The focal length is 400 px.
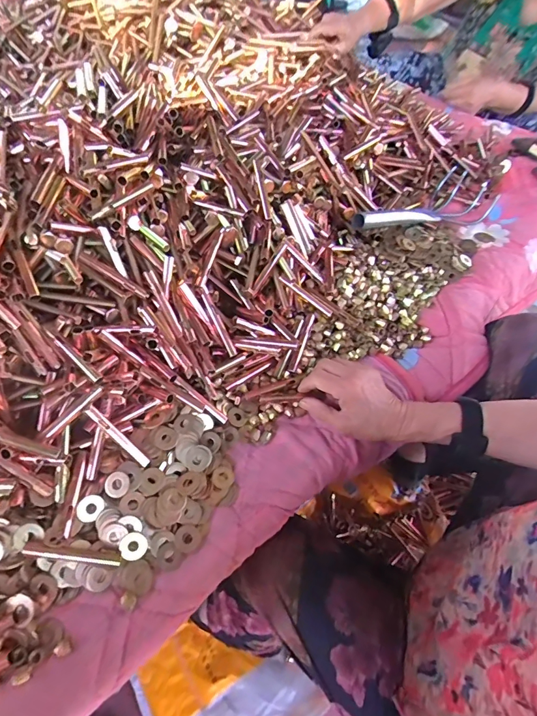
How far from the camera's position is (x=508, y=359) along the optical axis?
544mm

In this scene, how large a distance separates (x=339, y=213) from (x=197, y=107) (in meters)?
0.27

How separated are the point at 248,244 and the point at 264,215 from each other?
4.5 cm

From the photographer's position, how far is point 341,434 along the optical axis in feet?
1.57

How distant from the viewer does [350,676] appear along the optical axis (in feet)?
1.30

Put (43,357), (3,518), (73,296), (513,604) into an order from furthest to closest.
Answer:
(73,296), (43,357), (3,518), (513,604)

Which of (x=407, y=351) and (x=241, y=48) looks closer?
(x=407, y=351)

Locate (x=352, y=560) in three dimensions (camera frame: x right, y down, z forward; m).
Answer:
(0.097, 0.235, 0.462)

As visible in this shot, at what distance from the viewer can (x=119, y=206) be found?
18.47 inches

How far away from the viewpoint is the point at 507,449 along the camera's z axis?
0.43 m

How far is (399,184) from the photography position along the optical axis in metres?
0.76

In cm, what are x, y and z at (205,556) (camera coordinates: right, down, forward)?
(-6.1, 19.4, 38.9)

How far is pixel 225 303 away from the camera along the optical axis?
1.801ft

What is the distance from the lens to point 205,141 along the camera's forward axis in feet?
1.84

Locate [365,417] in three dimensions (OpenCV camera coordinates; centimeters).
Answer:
(11.0, 6.8, 45.3)

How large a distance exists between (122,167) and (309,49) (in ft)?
1.76

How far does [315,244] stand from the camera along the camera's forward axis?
0.61 metres

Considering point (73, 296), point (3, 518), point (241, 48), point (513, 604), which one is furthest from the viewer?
point (241, 48)

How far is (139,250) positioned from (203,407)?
206 millimetres

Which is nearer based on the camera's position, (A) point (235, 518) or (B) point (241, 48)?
(A) point (235, 518)

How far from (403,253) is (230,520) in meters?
0.49

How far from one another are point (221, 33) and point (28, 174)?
0.48 meters

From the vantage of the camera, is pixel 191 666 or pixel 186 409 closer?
pixel 186 409
